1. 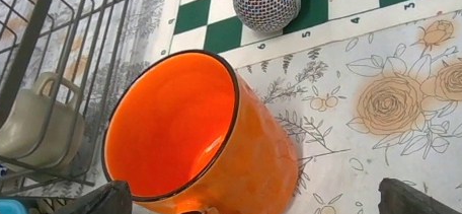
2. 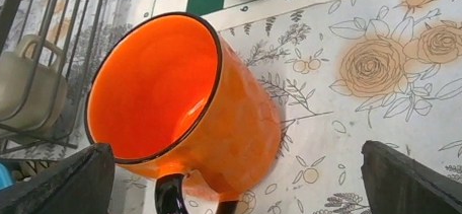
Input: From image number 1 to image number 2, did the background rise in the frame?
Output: Yes.
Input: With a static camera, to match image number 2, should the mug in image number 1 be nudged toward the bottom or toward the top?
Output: Toward the top.
